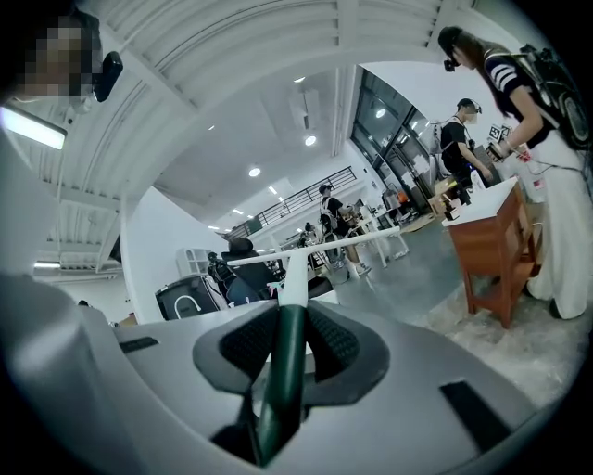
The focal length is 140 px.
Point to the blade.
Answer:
[319,248]

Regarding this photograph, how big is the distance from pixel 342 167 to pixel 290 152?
2548mm

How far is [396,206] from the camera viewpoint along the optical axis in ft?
14.524

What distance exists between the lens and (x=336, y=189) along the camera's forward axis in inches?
236.48

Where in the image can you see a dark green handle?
[282,370]

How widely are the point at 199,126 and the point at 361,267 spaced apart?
288.0 cm

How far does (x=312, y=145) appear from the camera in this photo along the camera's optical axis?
563.9cm

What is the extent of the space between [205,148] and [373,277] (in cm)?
565.1

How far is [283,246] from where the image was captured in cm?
631.2

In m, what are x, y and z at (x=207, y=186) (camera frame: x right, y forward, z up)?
(-3.686, 5.120, 1.977)

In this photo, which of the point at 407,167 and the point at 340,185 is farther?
the point at 340,185

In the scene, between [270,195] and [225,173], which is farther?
[270,195]

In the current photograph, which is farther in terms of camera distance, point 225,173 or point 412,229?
point 225,173

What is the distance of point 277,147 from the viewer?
16.696 feet

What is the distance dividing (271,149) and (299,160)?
1695 millimetres

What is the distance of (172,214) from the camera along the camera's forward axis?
283.6 centimetres

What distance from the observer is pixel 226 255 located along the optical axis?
990 mm

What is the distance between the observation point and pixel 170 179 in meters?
3.834

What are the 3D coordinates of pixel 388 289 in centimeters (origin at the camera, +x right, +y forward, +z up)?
(97.6, 125.8, -58.3)
